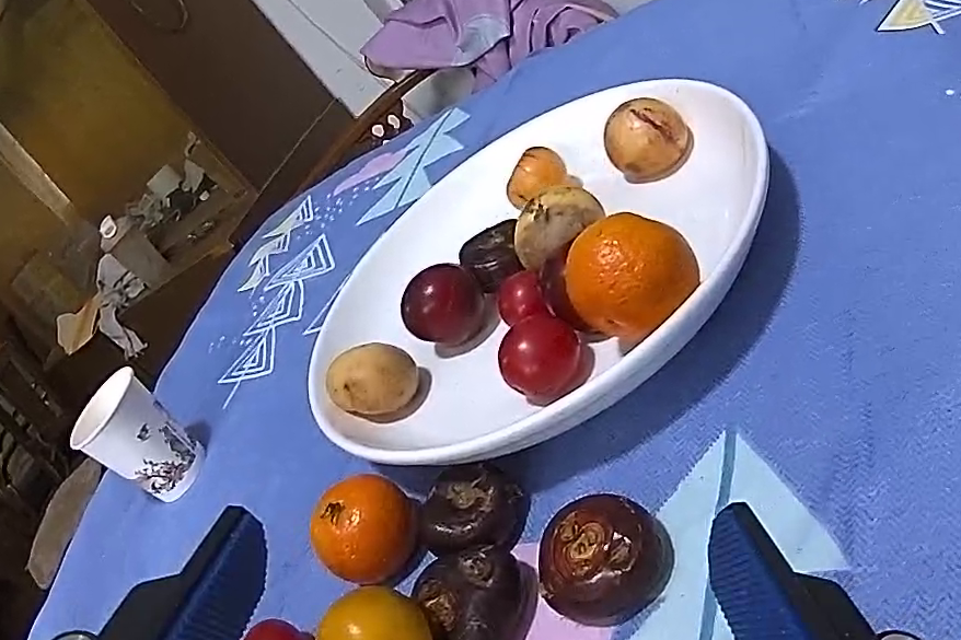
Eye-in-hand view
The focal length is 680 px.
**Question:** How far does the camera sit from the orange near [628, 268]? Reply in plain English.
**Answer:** About 21.9 cm from the camera.

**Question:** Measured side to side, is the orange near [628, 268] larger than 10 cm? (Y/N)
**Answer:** N

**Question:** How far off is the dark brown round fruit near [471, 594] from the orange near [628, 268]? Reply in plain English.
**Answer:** roughly 12.0 cm

